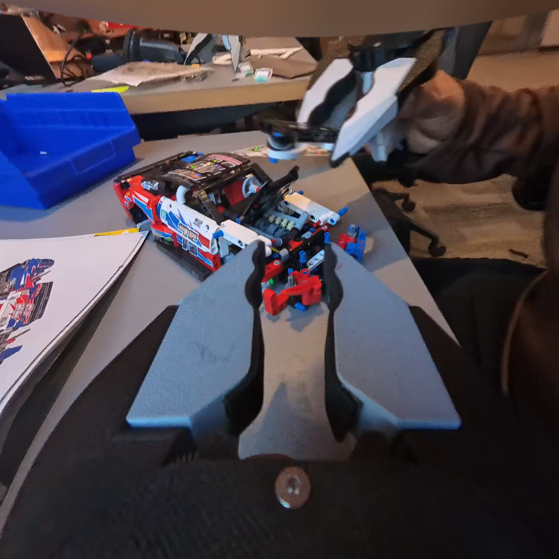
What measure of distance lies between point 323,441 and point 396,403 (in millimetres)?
120

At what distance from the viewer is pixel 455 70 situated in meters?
0.869

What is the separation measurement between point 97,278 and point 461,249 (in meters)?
1.423

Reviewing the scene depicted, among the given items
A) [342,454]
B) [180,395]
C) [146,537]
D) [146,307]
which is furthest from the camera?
[146,307]

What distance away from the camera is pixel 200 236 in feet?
0.880

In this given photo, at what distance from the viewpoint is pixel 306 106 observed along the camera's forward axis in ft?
0.780

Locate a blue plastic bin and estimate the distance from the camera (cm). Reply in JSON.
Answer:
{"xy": [30, 145], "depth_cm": 61.6}

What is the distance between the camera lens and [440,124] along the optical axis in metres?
0.278

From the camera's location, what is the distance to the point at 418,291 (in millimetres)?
245

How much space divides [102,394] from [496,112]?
38.3 centimetres

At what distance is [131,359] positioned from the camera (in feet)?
0.261

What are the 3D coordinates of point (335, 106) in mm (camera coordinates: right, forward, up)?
(47, 250, 145)

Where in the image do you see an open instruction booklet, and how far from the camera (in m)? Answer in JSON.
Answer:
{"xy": [11, 323], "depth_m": 0.256}

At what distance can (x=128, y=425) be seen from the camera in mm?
65

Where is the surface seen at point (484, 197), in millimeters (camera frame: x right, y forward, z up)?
(1138, 1618, 455)

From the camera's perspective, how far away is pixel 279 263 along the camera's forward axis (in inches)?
9.75

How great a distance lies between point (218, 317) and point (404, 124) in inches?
11.83

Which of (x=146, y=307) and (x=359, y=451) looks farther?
(x=146, y=307)

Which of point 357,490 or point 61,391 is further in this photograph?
point 61,391
